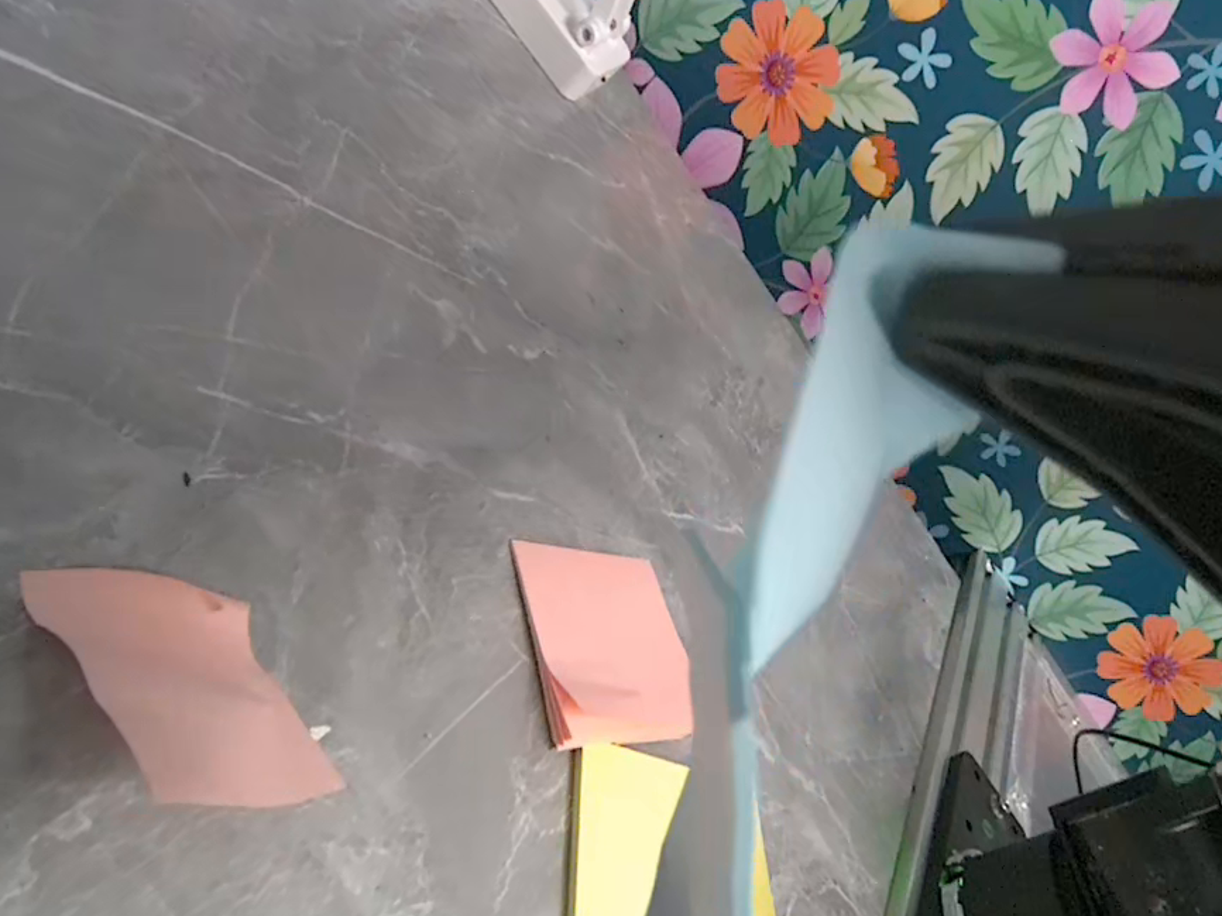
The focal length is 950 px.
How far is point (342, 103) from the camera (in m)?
0.393
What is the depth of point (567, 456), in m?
0.408
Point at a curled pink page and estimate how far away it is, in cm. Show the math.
Pixel: (215, 733)
Edges: (111, 570), (271, 806)
Size in the image = √((271 - 111)² + (806 - 570)²) = 285 px
Actual size ≈ 6.9 cm
Distance from the camera = focal length × actual size / size in the image = 950 × 6.9 / 285 = 23.0 cm
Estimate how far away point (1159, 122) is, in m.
0.614
